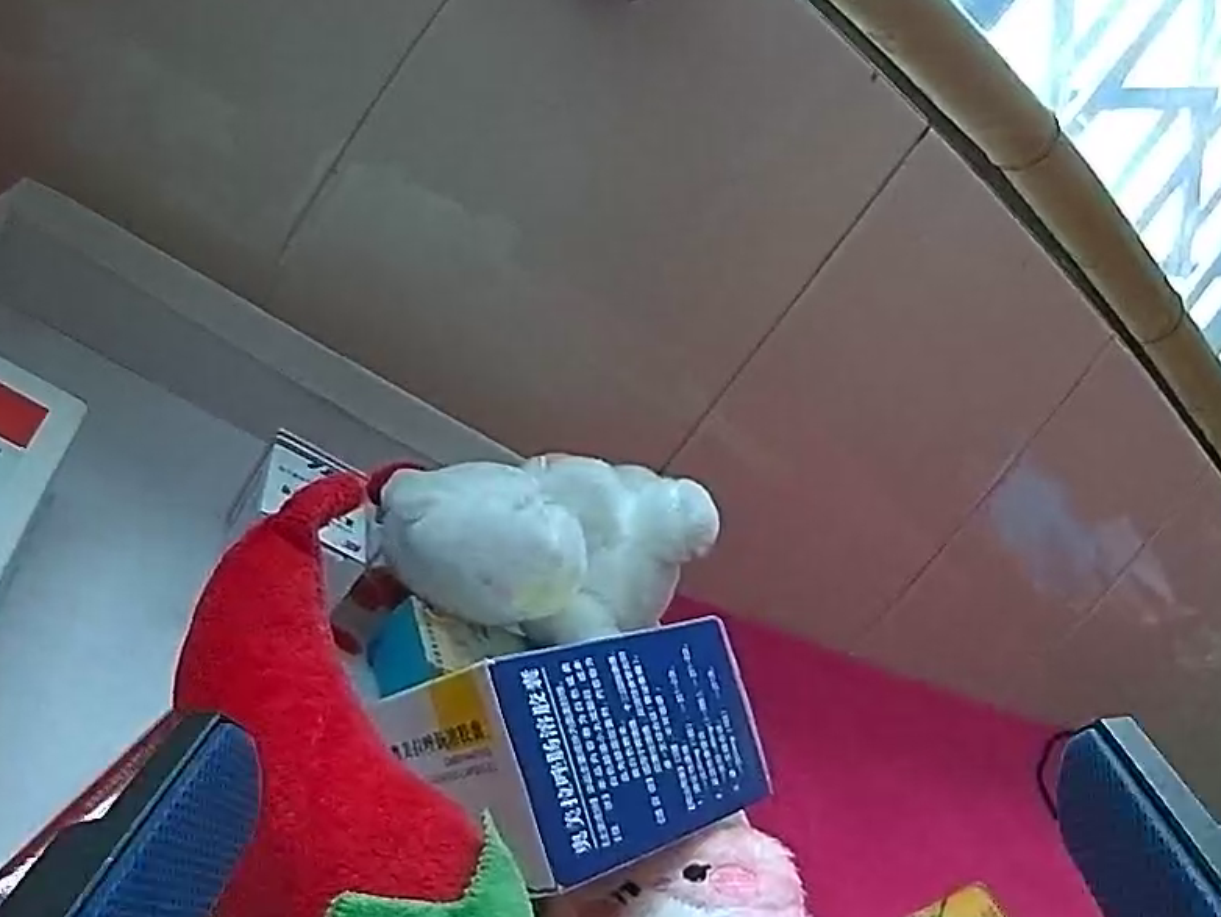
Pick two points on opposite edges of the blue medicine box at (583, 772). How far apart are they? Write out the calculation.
True span ≈ 5.0 cm
Endpoints: (543, 650), (617, 873)
Span in pixels = √((617 - 543)² + (873 - 650)²) = 235 px
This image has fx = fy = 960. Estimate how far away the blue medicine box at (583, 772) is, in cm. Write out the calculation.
Distance = focal length × true span / span in pixels = 960 × 5.0 / 235 = 20.4 cm
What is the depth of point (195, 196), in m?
0.298
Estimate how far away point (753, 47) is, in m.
0.343
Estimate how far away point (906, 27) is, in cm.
39.2
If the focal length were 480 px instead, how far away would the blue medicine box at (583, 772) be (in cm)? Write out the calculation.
Distance = focal length × true span / span in pixels = 480 × 5.0 / 235 = 10.2 cm
